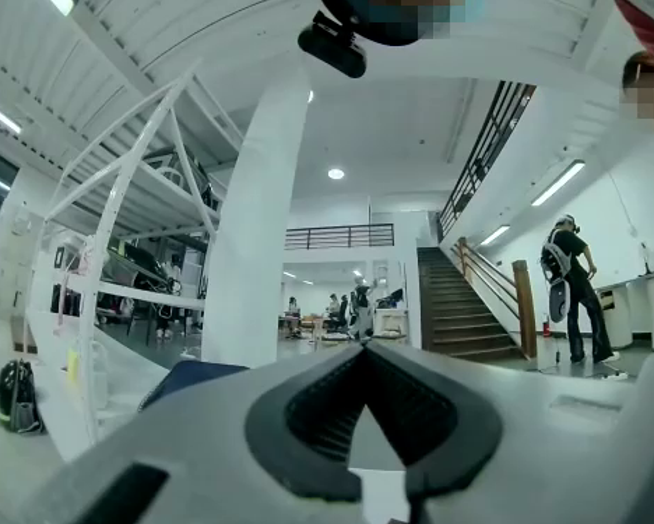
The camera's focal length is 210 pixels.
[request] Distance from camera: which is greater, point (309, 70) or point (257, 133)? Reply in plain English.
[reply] Point (309, 70) is further away.
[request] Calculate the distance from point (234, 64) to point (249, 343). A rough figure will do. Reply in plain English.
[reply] Just about 212 cm.
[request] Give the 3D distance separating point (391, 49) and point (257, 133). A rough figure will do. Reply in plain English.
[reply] Best guess: 120 cm.
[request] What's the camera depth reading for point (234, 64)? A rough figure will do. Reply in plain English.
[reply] Its depth is about 132 cm.
